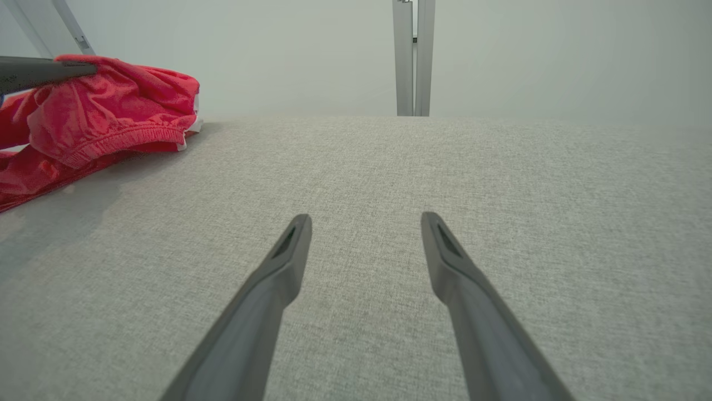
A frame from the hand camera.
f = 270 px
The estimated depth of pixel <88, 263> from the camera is 19.4cm.
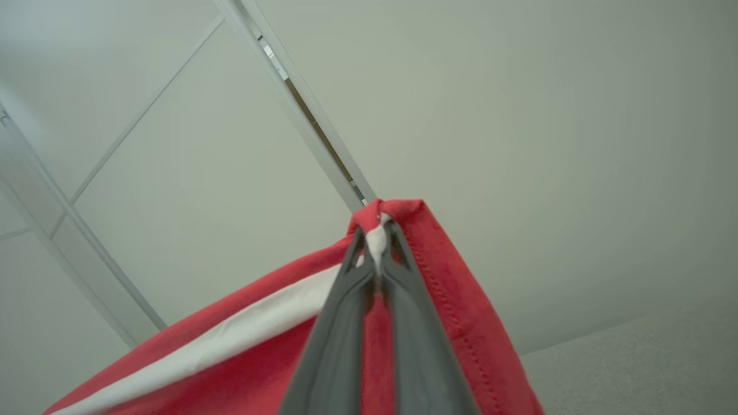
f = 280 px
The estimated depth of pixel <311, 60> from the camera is 59.4cm.
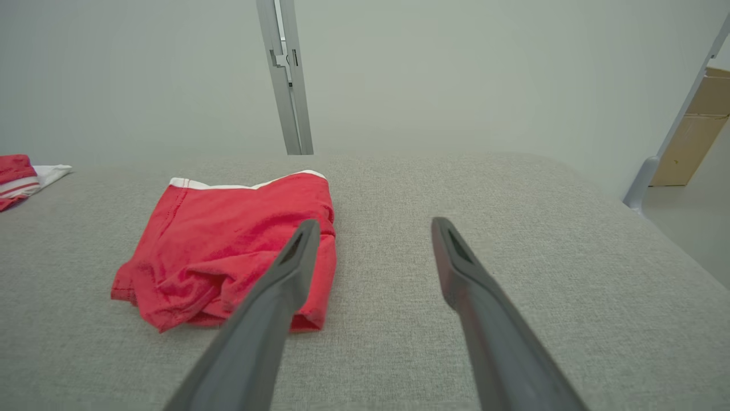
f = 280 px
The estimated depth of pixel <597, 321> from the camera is 20.7cm.
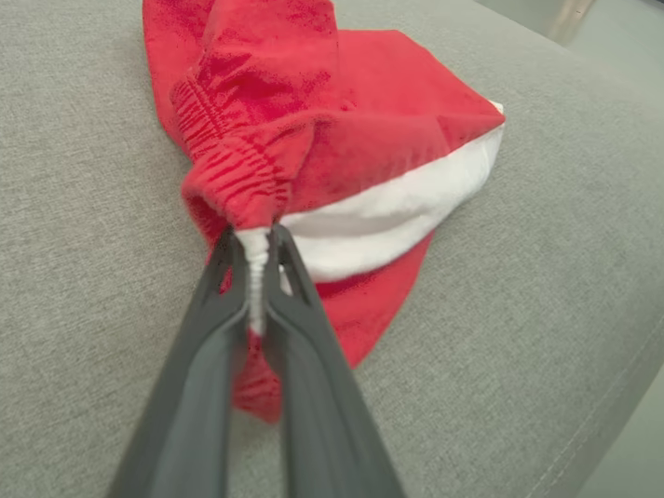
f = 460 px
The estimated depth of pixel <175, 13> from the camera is 22.5cm.
